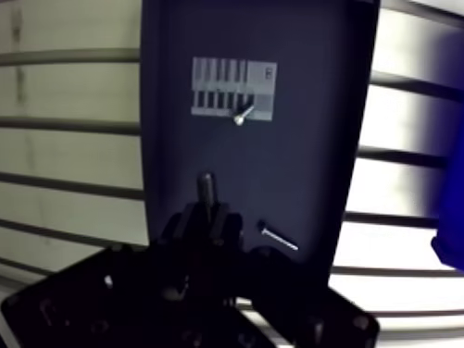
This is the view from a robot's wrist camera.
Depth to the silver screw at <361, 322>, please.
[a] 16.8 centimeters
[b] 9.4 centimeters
[b]
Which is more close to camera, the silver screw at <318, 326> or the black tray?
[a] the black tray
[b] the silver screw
[b]
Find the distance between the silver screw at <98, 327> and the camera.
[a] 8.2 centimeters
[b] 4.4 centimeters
[a]
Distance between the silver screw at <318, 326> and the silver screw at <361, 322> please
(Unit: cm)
1.3 centimeters
